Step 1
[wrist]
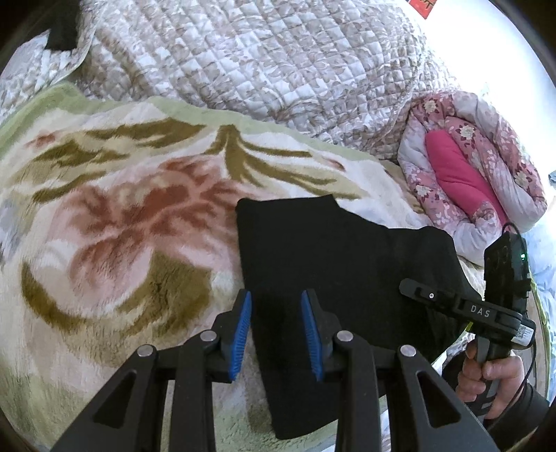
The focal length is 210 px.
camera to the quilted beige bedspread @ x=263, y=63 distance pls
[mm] roughly 322mm
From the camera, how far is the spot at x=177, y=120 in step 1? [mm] roughly 276mm
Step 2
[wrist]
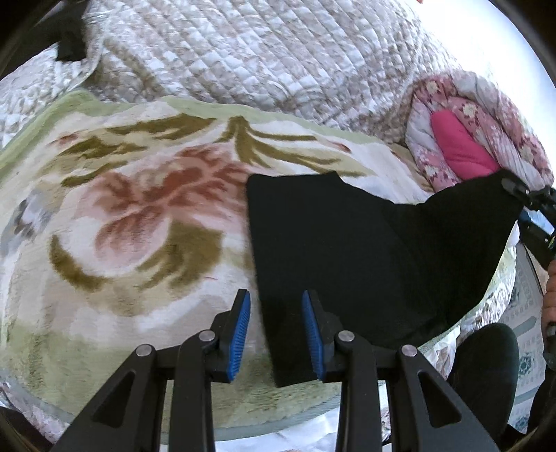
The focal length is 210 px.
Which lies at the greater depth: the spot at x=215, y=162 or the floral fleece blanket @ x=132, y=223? the spot at x=215, y=162
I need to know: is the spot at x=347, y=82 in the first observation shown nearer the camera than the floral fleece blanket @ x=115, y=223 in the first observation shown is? no
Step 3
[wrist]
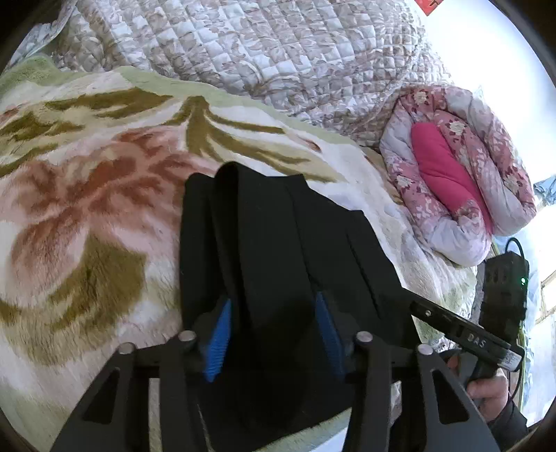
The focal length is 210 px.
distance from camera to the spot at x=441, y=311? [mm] roughly 137mm
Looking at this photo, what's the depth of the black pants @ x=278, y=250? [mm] roughly 140mm
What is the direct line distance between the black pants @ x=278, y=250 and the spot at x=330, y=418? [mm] roughly 128mm
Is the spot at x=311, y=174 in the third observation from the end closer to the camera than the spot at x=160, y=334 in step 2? no
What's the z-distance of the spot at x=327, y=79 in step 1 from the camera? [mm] roughly 356mm
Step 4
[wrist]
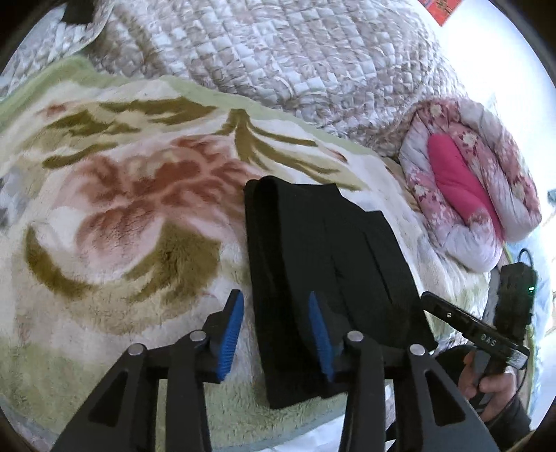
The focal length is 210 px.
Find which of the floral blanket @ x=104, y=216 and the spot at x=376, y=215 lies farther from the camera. the spot at x=376, y=215
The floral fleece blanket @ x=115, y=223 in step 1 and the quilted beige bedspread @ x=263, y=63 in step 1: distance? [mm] roughly 398mm
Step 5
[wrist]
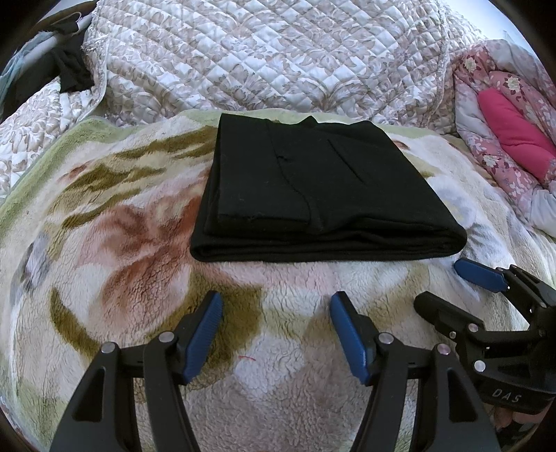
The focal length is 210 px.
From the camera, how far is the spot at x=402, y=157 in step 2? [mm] roughly 471mm
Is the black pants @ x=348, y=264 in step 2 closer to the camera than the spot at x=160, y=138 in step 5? yes
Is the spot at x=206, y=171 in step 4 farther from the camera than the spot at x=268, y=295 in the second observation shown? yes
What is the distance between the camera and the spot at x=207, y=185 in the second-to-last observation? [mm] roughly 192mm
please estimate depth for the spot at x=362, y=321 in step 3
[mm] roughly 152mm
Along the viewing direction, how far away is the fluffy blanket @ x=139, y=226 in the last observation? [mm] roughly 167mm
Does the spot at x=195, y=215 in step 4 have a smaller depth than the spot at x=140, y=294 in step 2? no
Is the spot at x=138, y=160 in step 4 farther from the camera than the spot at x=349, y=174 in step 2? no
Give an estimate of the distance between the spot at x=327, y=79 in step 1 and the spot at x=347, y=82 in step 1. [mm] roughly 50mm
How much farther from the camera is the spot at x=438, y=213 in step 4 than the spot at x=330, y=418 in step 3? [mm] 314mm
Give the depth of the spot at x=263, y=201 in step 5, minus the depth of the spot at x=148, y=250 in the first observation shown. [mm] -33mm
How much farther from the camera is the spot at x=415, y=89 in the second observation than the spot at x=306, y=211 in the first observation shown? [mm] 169mm
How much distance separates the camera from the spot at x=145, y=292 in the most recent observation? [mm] roughly 123mm
